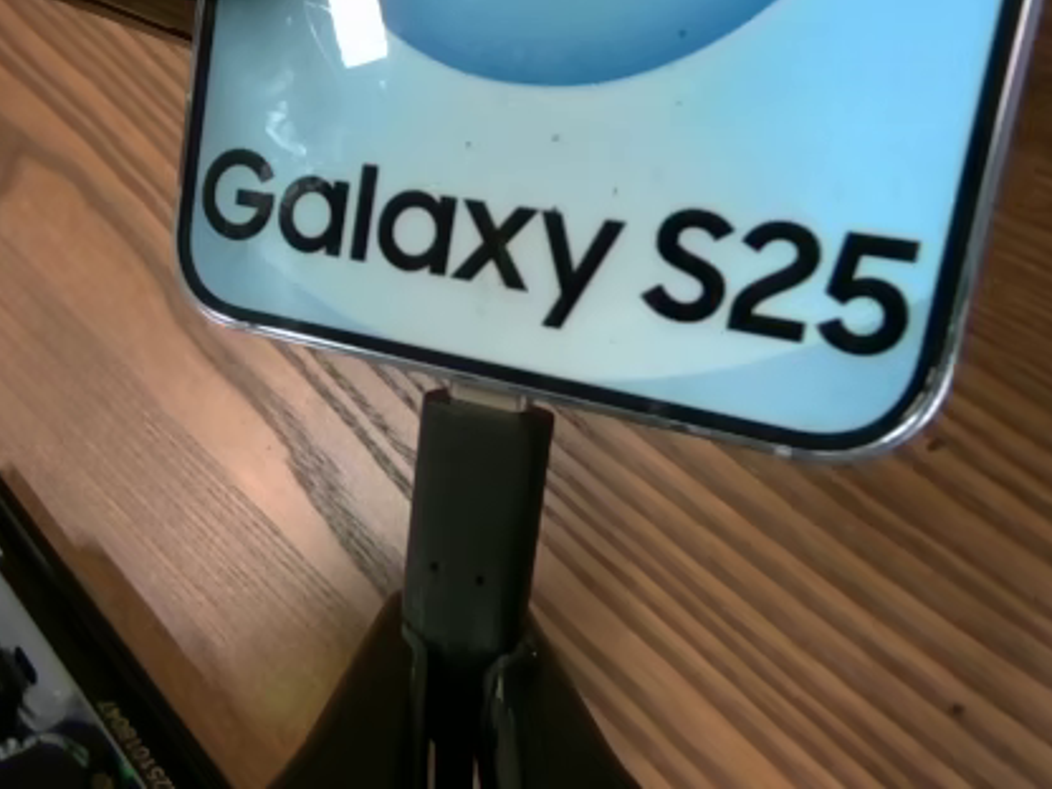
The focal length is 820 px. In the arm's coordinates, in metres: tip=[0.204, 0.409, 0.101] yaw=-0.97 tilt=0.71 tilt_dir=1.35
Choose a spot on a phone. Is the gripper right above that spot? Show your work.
Phone: pixel (600, 120)
Going straight down, the gripper lands at: (702, 511)
Gap right in the image ~ 0.026 m, ignoring height (the point only appears left of the landing spot because of the viewpoint)
Gap up in the image ~ 0.050 m
Image right, in the arm's axes = (cos(yaw), sin(yaw)) = (cos(-0.97), sin(-0.97)) = (0.565, -0.825)
Image up, in the arm's axes = (-sin(yaw), cos(yaw)) = (0.825, 0.565)
Move = gap right * image right + gap up * image up = 0.026 * (0.565, -0.825) + 0.050 * (0.825, 0.565) = (0.056, 0.007) m
Goal = tip + move = (0.204, 0.409) + (0.056, 0.007) = (0.260, 0.416) m
Length of the move = sqrt(0.056**2 + 0.007**2) = 0.056 m
Lined up (within 0.02 m)? 0.056 >= 0.02, so no
